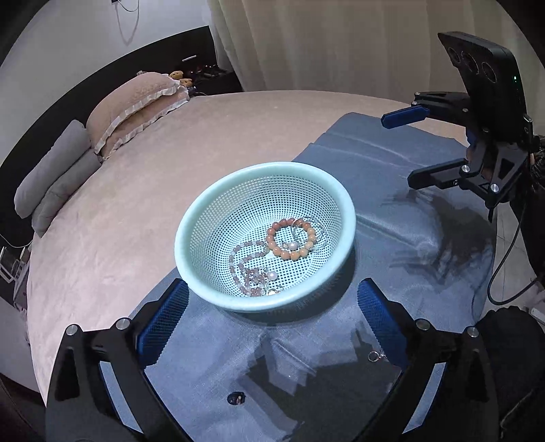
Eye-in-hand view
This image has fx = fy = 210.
What is the depth value of the spot near (236, 398)?
=> 158 millimeters
At what distance from the camera does the mint-green perforated basket near (204, 217) appear?
=> 274 millimeters
Say which is more distant from the camera: the spot near (143, 190) or the blue cloth near (391, 217).
=> The spot near (143, 190)
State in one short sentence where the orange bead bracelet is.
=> The orange bead bracelet is inside the mint-green perforated basket.
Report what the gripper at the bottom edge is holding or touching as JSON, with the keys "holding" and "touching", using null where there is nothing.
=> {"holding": null, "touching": null}
What is the depth value of the spot at (248, 81)?
=> 1325 millimeters
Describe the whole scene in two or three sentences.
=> A mint-green perforated basket with beaded jewelry in it rests on a blue-grey cloth spread over a bed, with a few small items lying on the cloth nearer the camera. Pillows in pinkish-beige and grey are at the far left of the bed, and a curtain hangs in the background. Black grippers with blue pads are visible at the bottom and at the upper right.
